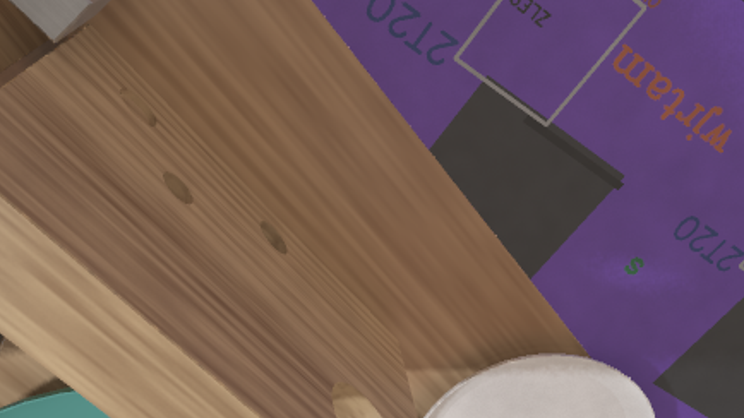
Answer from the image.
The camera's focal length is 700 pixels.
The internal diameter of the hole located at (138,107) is 1.8 cm.
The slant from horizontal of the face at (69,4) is 0 deg.
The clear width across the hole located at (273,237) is 1.7 cm.
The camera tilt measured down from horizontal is 64 deg.
